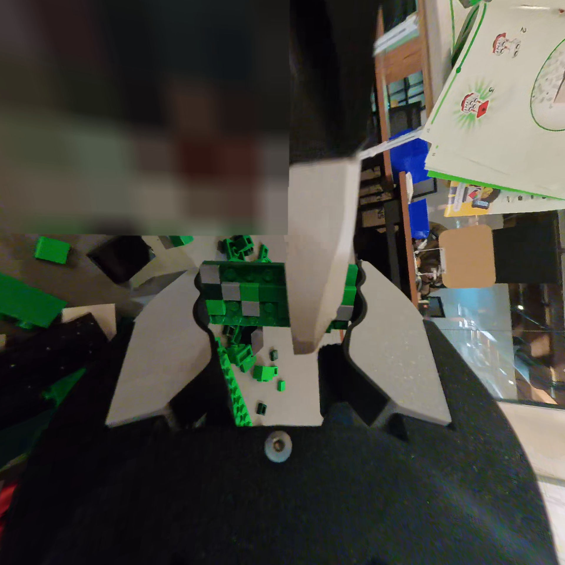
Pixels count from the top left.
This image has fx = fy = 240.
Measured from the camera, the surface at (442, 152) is 26 cm away.
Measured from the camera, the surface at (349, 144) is 4 cm away.
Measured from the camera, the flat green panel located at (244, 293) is 11 cm away.
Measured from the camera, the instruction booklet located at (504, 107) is 25 cm away.
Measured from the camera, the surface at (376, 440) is 5 cm away.
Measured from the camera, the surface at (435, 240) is 150 cm away.
